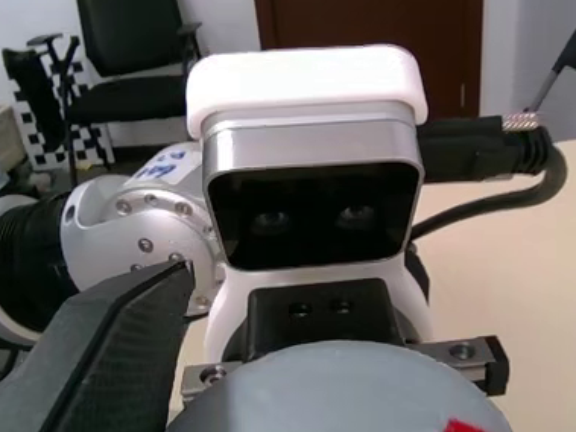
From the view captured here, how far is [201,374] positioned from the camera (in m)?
0.142

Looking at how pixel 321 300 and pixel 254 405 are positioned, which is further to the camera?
pixel 321 300

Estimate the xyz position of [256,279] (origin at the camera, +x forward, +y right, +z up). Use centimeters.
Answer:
(15.2, -0.8, -1.6)

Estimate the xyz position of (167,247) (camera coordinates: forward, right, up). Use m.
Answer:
(0.227, -0.044, -0.012)

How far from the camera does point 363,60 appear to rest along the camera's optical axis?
0.393 feet

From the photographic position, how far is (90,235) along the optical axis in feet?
0.767

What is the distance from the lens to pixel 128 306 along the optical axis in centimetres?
7.6

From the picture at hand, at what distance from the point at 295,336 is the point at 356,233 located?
1.05 inches

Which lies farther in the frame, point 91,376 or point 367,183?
point 367,183

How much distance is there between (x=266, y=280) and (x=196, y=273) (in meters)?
0.085

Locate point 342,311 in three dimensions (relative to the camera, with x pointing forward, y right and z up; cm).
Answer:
(13.8, 1.3, -2.2)

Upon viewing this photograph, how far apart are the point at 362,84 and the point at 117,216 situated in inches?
5.52

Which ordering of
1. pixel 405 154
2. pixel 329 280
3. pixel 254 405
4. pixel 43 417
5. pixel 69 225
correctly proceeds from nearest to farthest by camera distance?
pixel 43 417 < pixel 254 405 < pixel 405 154 < pixel 329 280 < pixel 69 225

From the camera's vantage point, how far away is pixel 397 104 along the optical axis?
116mm

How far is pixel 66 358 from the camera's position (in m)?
0.067

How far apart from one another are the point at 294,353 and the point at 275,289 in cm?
6.0

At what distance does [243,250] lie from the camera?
13.6cm

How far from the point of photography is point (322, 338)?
0.131 m

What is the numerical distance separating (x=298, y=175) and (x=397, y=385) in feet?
0.156

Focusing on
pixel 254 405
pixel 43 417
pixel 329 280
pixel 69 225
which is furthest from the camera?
pixel 69 225

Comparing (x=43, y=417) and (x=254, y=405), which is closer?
(x=43, y=417)

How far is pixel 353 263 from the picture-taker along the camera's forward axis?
14.2cm
